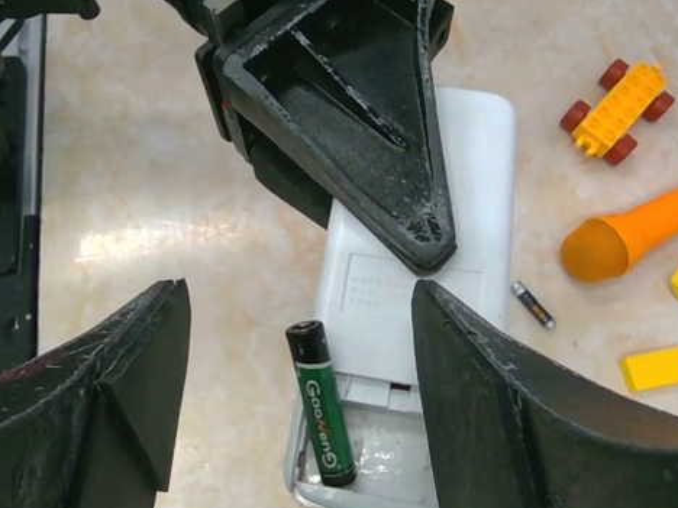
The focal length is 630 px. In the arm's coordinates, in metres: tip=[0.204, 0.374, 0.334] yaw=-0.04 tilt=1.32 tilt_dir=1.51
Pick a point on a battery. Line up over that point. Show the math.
Battery: pixel (306, 335)
Spot straight below the gripper: (290, 322)
Error right in the image ≈ 0.004 m
Error up in the image ≈ -0.005 m
Image right, in the arm's axes = (cos(yaw), sin(yaw)) = (cos(-0.04), sin(-0.04)) = (0.999, -0.040)
Image up, in the arm's axes = (-sin(yaw), cos(yaw)) = (0.040, 0.999)
Move = error right × image right + error up × image up = 0.004 × (0.999, -0.040) + (-0.005) × (0.040, 0.999) = (0.004, -0.005) m
Goal = tip + move = (0.204, 0.374) + (0.004, -0.005) = (0.208, 0.369) m
Length of the move = √(0.004² + (-0.005)²) = 0.006 m
Lined up already (within 0.02 m)? 0.006 < 0.02, so yes
